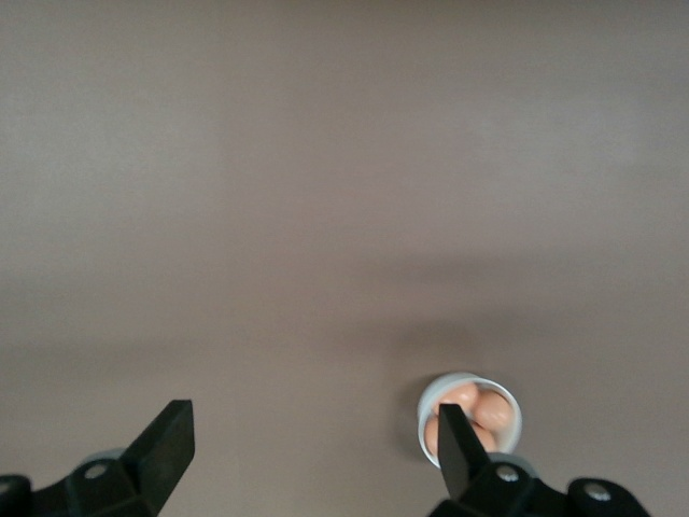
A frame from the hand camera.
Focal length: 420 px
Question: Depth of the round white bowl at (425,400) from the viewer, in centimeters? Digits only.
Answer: 48.8

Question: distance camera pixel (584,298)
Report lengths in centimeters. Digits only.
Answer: 51.6

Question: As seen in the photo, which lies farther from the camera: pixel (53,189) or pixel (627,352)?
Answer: pixel (627,352)

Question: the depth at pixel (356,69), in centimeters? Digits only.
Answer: 44.4

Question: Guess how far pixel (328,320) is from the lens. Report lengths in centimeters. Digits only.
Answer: 48.3

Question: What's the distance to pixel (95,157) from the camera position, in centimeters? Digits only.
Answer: 42.7

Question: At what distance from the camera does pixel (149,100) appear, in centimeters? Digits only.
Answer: 42.5

